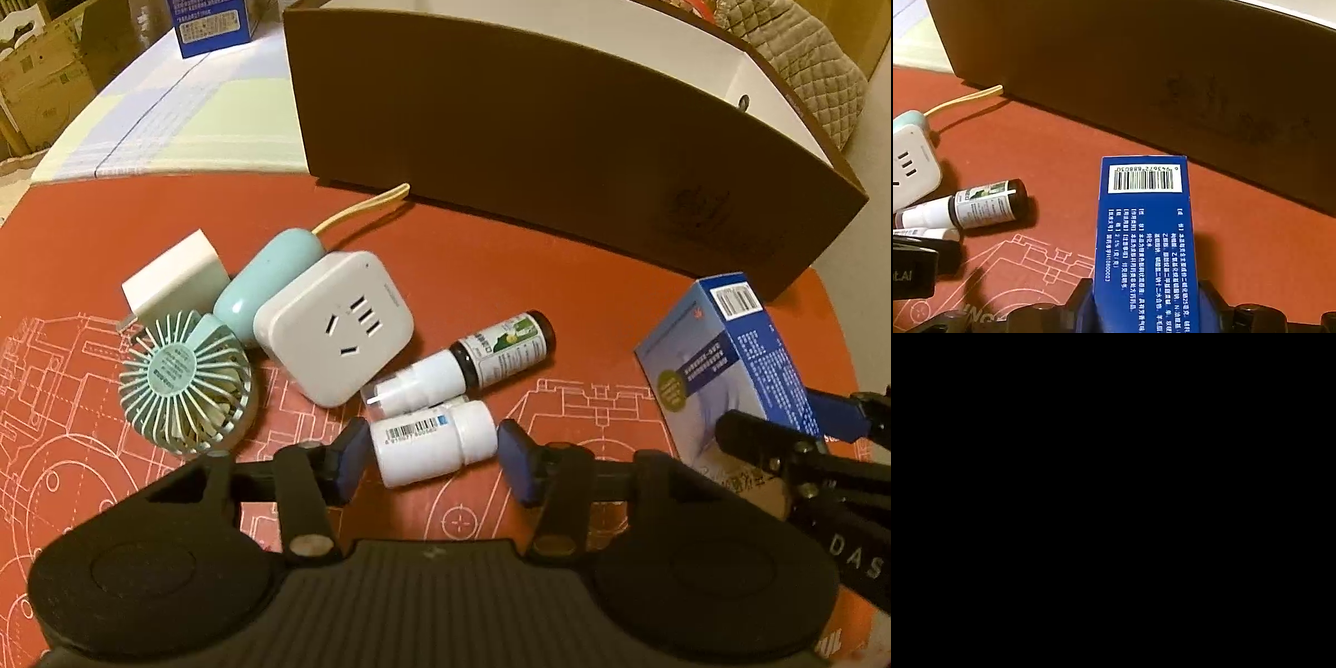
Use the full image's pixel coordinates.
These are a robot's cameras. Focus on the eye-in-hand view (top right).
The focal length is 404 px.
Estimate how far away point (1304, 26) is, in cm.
15.2
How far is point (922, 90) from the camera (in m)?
0.332
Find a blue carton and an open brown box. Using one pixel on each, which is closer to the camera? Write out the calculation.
Blue carton: at (1147, 252), depth ~ 13.7 cm
Open brown box: at (1174, 63), depth ~ 20.4 cm
Compare the depths: 13.7 < 20.4
Closer to the camera: blue carton
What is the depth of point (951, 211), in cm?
22.3
